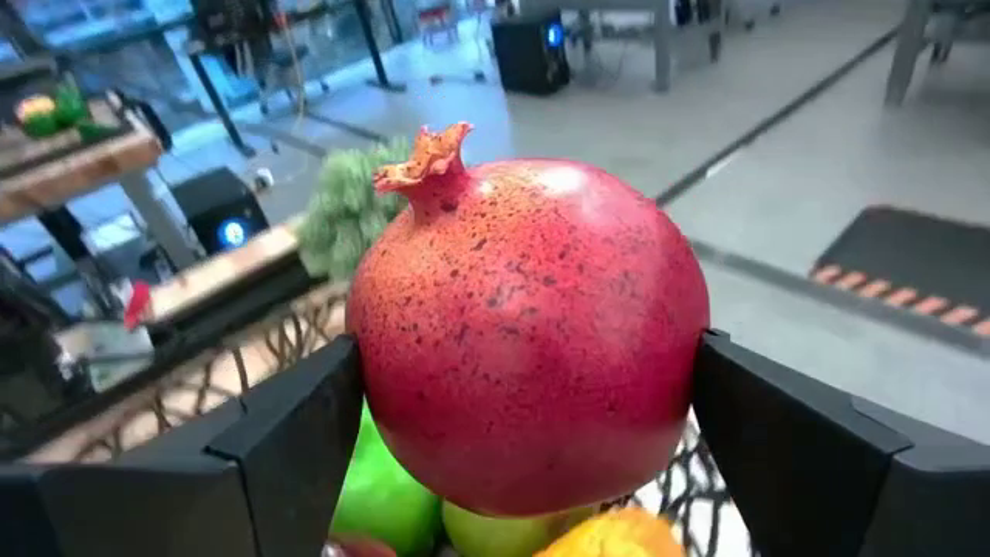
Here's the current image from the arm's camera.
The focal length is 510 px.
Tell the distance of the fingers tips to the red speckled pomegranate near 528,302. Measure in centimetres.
Close to 2.8 centimetres.
